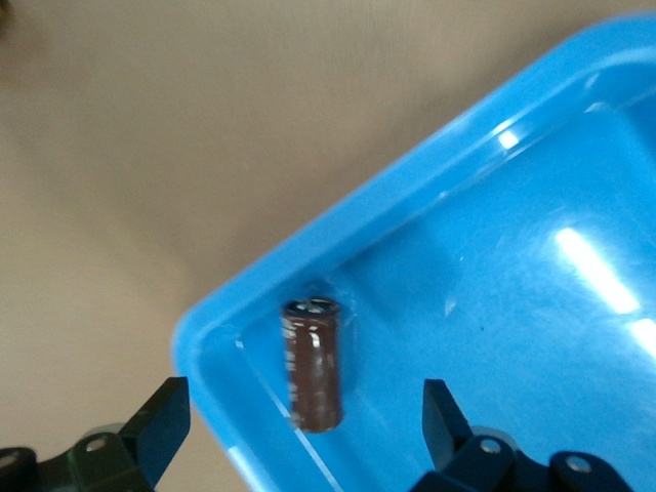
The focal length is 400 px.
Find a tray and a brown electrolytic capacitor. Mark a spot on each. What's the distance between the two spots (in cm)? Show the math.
Tray: at (492, 265), depth ≈ 18.0 cm
Brown electrolytic capacitor: at (313, 364), depth ≈ 18.4 cm
Offset across the image ≈ 9.3 cm
Depth offset = 18.4 − 18.0 = 0.4 cm
Straight-line distance = √(offset across the image² + depth offset²) = √(9.3² + 0.4²) = 9.3 cm
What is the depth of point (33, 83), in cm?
23.4
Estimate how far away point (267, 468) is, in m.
0.210
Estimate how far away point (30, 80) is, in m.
0.234
